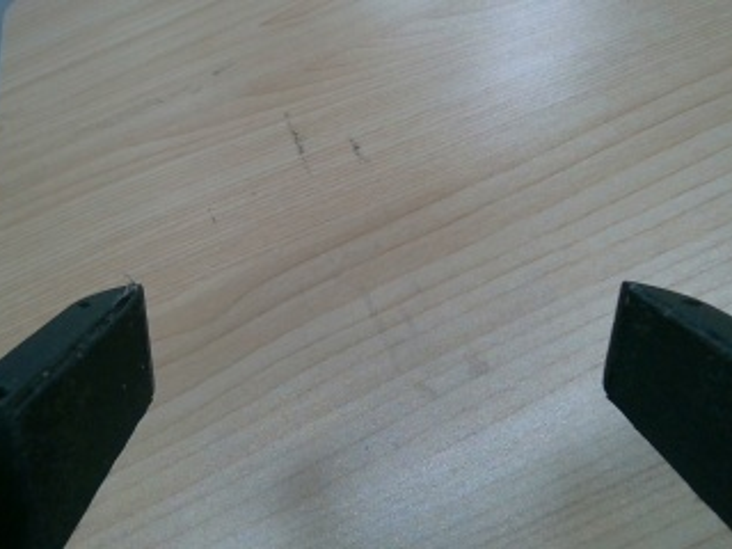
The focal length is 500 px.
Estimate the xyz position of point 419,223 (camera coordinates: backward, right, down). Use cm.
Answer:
(-17.9, 1.9, -1.8)

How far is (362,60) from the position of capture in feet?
0.761

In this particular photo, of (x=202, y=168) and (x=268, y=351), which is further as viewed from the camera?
(x=202, y=168)

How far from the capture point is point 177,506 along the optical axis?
0.140 meters

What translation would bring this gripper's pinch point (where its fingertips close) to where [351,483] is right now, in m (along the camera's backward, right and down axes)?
(-0.022, -0.004, 0.050)

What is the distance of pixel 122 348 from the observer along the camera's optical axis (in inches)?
3.29

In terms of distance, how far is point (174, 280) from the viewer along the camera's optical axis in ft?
0.597

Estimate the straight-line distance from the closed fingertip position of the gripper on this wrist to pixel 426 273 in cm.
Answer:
5.8

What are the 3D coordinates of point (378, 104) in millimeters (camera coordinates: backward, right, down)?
(-215, 5, -73)

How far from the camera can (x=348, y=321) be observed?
163 millimetres

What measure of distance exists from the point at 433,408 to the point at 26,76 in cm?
30.2

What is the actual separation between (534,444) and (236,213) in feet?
0.435

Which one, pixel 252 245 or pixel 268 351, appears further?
pixel 252 245

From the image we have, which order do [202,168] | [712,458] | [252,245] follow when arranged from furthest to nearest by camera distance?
[202,168]
[252,245]
[712,458]

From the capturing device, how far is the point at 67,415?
0.068 metres

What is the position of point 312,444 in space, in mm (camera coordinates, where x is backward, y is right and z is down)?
(-144, -16, 50)

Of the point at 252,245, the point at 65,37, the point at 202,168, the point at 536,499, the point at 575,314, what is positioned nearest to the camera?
the point at 536,499

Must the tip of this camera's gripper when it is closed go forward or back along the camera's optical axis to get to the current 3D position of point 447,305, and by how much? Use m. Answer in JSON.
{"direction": "forward", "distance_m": 0.046}

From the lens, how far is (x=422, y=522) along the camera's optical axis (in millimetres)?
129

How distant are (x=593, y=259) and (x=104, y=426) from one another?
0.472 ft

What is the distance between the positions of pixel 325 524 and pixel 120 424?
7.1 cm

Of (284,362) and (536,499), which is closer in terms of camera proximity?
(536,499)

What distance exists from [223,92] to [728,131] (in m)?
0.205

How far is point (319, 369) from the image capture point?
0.155 metres

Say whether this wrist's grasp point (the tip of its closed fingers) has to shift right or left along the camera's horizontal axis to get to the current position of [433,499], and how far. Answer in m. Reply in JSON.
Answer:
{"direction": "right", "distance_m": 0.018}

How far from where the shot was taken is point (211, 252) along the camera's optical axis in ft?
0.611

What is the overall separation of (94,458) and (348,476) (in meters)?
0.077
